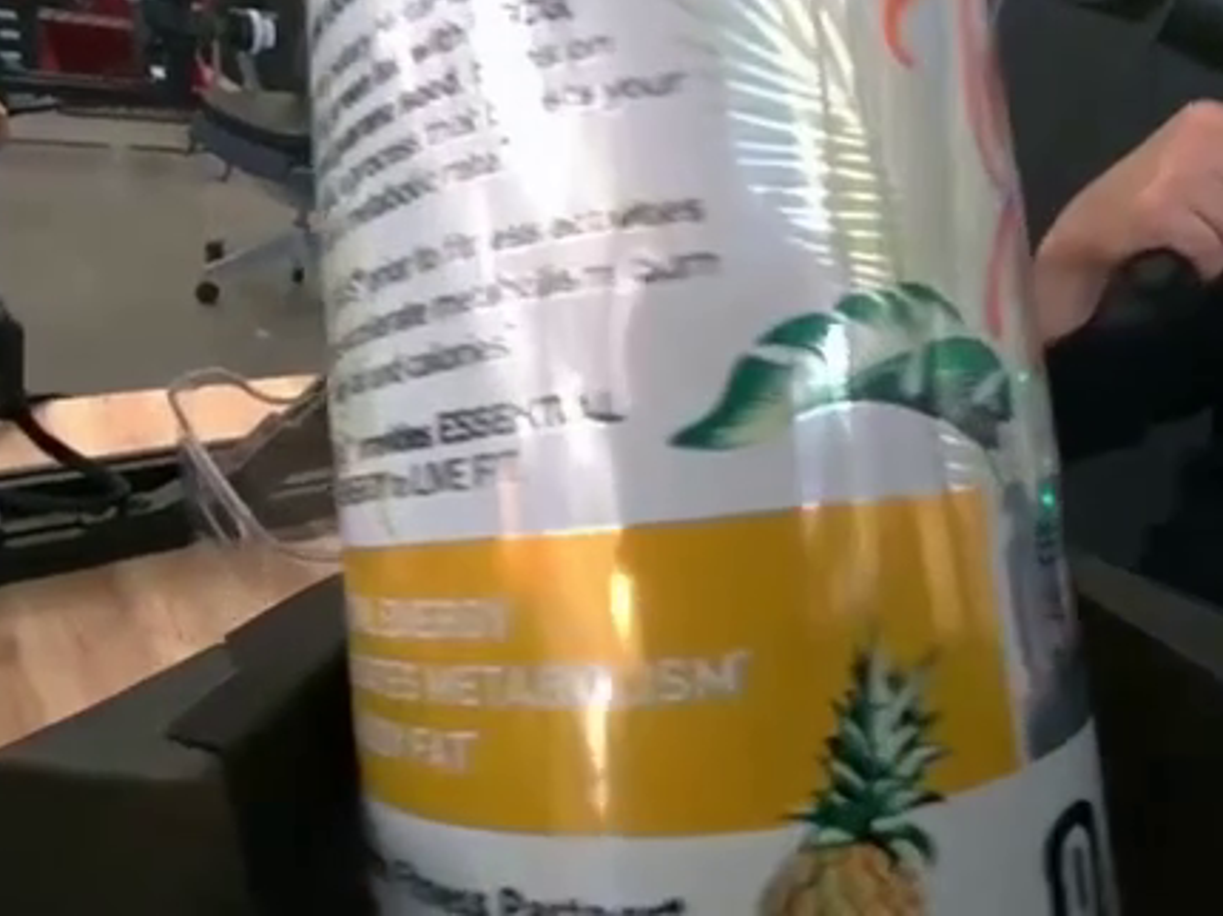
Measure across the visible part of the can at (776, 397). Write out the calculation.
True span ≈ 5.7 cm
Endpoints: (338, 429), (1038, 378)
Span in the image = √((1038 − 338)² + (429 − 378)²) = 702 px
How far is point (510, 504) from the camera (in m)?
0.065
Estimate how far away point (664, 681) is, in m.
0.062
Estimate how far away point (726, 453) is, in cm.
6.3
